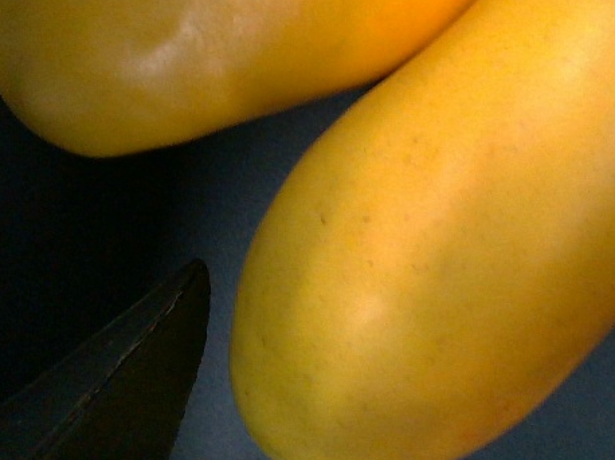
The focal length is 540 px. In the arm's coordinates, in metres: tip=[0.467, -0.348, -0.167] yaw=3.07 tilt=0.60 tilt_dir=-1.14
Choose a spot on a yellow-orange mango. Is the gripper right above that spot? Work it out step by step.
Yellow-orange mango: pixel (506, 197)
Going straight down, the gripper lands at: (426, 283)
Error right in the picture ≈ 0.017 m
Error up in the picture ≈ 0.018 m
Picture right, in the arm's axes = (cos(yaw), sin(yaw)) = (cos(3.07), sin(3.07)) = (-0.997, 0.072)
Picture up, in the arm's axes = (-sin(yaw), cos(yaw)) = (-0.072, -0.997)
Move = error right × picture right + error up × picture up = 0.017 × (-0.997, 0.072) + 0.018 × (-0.072, -0.997) = (-0.018, -0.017) m
Target = tip + move = (0.467, -0.348) + (-0.018, -0.017) = (0.449, -0.365) m
Length of the move = √((-0.018)² + (-0.017)²) = 0.025 m
Lined up (within 0.02 m)? 0.025 ≥ 0.02, so no
